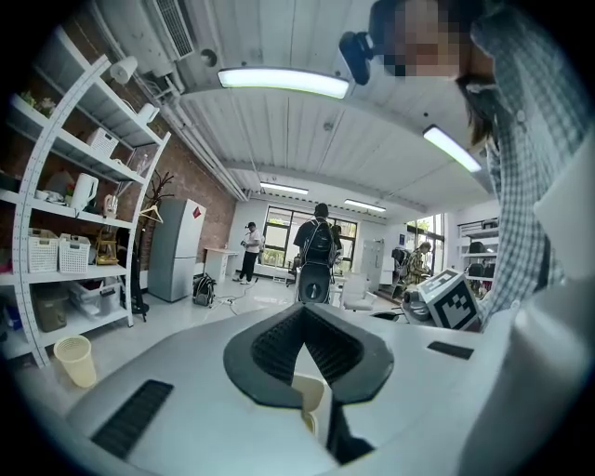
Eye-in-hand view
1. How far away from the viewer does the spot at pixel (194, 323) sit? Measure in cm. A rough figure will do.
Around 128cm.
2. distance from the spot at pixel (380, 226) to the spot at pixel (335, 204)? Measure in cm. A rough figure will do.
Around 199cm.
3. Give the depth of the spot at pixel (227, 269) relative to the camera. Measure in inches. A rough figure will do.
Around 148in.
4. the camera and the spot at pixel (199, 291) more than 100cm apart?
Yep.
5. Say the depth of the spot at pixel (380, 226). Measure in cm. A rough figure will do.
Around 493cm.
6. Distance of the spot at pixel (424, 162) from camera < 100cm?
Nope.
